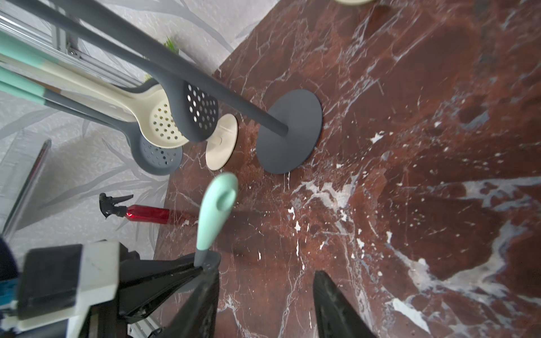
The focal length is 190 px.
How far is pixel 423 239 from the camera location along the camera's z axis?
0.168 metres

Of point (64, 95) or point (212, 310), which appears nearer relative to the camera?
point (212, 310)

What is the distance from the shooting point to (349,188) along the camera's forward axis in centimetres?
22.5

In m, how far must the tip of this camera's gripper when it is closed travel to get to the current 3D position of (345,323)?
0.042

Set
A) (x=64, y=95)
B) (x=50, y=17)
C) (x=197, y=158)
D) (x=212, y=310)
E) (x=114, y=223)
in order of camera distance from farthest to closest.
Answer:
(x=114, y=223)
(x=197, y=158)
(x=64, y=95)
(x=50, y=17)
(x=212, y=310)

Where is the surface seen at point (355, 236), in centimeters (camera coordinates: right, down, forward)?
(10.0, 6.7, 20.8)

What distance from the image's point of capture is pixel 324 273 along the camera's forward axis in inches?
3.46

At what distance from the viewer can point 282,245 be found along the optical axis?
27.4 cm

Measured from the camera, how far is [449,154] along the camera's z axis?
0.169 m

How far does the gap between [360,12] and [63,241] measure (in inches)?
34.87

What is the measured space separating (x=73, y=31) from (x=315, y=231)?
317mm

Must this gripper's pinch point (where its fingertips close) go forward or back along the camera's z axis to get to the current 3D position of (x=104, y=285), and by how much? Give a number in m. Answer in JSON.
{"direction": "forward", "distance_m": 0.029}

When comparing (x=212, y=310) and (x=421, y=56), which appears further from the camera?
(x=421, y=56)

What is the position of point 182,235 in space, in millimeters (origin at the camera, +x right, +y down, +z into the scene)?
(-222, 165, 517)

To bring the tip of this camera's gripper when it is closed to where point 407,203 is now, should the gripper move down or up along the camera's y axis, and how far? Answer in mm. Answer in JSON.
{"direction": "up", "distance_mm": 21}

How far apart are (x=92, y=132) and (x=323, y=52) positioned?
2.523ft

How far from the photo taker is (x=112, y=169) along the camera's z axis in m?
0.673

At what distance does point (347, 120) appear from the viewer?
248 millimetres

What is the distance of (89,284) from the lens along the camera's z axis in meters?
0.120

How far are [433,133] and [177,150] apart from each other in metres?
0.376

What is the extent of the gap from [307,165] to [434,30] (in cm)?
19.2

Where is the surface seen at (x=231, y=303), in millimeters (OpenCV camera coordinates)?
(-55, 209, 320)

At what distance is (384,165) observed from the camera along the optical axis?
0.204 metres

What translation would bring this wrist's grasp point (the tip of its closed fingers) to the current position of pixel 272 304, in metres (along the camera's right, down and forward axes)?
(0.011, 0.122, 0.167)

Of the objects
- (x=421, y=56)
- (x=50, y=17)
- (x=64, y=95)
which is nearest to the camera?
(x=50, y=17)

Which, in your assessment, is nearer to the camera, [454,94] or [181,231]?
[454,94]

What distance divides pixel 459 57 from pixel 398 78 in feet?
0.161
